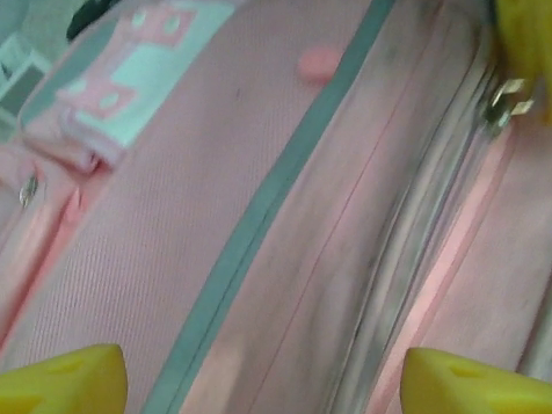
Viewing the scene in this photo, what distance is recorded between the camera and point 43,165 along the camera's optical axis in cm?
23.1

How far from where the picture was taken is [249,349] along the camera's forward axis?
13.7cm

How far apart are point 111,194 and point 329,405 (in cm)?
12.8

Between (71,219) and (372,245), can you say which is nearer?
(372,245)

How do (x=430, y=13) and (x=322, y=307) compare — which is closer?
(x=322, y=307)

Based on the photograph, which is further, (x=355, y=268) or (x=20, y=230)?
(x=20, y=230)

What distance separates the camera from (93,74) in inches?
10.36

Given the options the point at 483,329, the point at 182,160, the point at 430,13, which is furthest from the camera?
the point at 182,160

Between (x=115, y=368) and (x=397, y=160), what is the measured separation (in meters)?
0.10

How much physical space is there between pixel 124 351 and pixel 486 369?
119 mm

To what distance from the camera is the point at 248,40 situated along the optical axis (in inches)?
7.95

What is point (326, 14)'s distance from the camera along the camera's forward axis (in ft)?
0.61

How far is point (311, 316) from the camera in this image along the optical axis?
0.447 feet

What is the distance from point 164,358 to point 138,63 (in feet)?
0.55

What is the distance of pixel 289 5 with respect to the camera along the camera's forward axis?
0.20 m

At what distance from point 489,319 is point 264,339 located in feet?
0.21

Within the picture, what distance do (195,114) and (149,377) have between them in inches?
4.24

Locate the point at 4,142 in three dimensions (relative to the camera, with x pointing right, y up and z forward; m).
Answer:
(-0.300, 0.072, 0.489)

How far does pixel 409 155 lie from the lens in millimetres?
137

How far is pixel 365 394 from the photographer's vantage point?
124 mm

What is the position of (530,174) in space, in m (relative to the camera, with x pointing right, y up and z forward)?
(0.075, 0.010, 0.137)

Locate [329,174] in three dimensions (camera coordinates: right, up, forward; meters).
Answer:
(0.017, 0.010, 0.147)

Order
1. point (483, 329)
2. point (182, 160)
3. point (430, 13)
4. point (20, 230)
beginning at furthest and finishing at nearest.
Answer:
point (20, 230) → point (182, 160) → point (430, 13) → point (483, 329)
